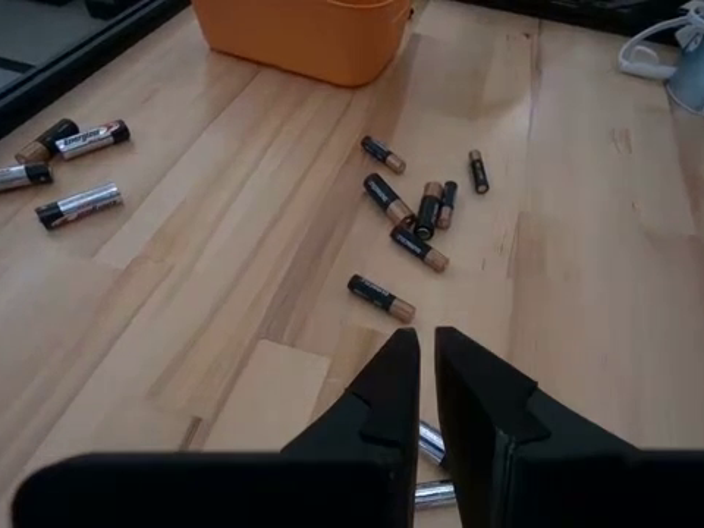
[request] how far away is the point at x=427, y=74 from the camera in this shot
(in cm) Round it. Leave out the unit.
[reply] 47
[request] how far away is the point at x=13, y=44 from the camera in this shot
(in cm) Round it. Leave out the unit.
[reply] 210
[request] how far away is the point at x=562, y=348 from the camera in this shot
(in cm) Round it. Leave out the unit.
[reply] 27
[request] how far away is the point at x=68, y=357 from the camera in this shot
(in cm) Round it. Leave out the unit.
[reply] 26
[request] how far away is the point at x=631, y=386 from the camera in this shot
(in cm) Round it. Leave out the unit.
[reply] 26
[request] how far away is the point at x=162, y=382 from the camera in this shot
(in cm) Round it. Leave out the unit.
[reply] 25
